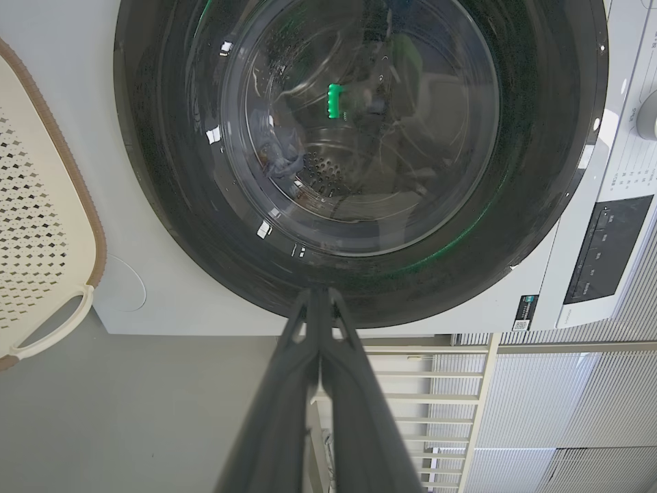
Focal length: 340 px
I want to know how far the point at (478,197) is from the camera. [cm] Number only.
34.0
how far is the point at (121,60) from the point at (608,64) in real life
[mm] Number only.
404
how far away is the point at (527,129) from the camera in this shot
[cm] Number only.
29.9
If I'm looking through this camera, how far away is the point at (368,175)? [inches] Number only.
15.3
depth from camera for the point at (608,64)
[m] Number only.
0.246
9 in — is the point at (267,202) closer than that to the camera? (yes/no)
no
